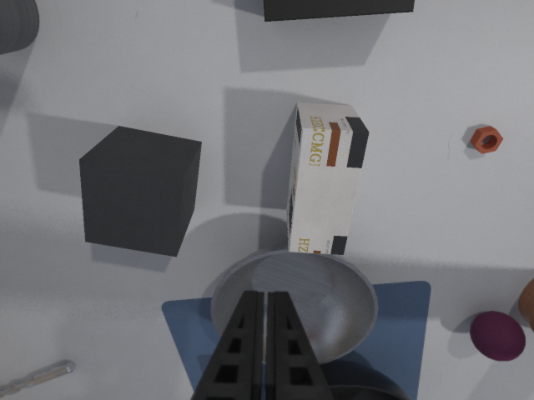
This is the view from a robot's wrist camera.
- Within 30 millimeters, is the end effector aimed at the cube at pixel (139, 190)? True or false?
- false
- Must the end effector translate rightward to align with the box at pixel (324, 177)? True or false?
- true
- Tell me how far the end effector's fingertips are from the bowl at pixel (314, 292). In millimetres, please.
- approximately 219 millimeters
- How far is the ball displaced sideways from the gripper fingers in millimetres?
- 196 millimeters to the right
